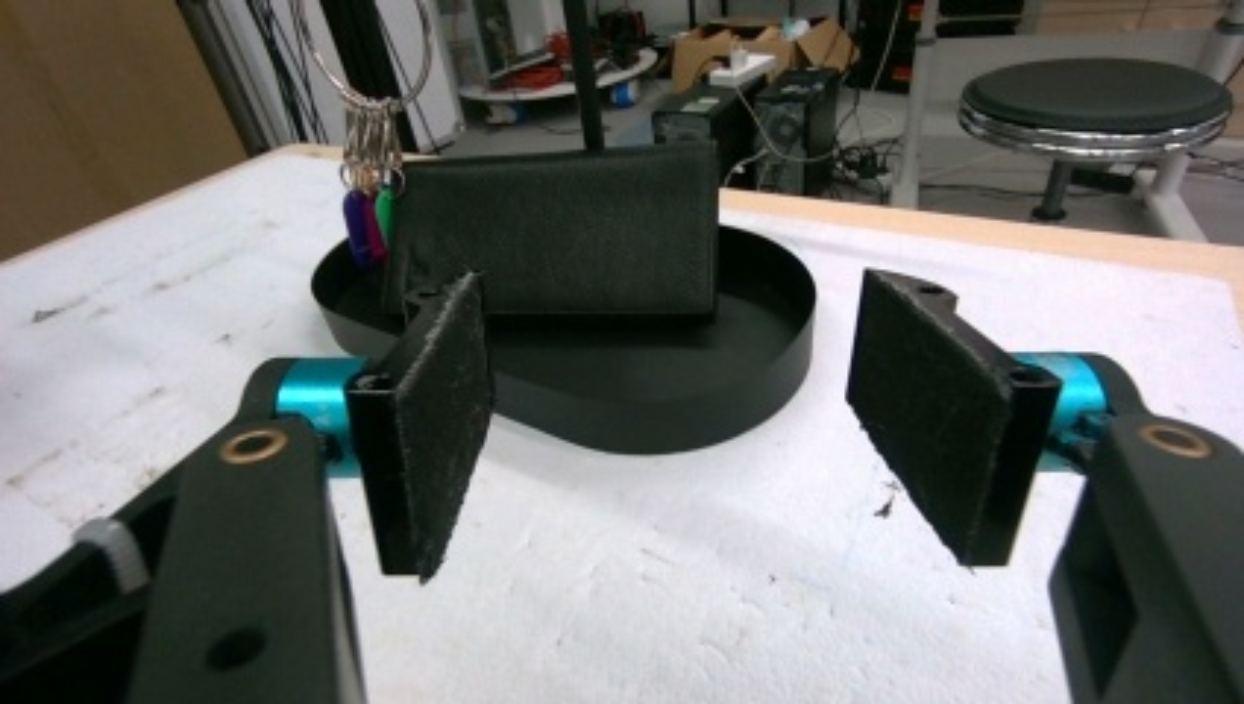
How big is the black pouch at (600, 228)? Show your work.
True size ≈ 18.2 cm
Edges: (394, 228), (717, 228)
Size in pixels = 717 - 394 = 323 px
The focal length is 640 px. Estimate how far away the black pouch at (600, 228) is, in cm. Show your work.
Depth = focal length × true size / size in pixels = 640 × 18.2 / 323 = 36.1 cm
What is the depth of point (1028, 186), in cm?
176.4
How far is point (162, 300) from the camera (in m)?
0.437
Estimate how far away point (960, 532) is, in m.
0.080
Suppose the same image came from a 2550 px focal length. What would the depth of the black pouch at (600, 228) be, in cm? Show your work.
Depth = focal length × true size / size in pixels = 2550 × 18.2 / 323 = 143.7 cm
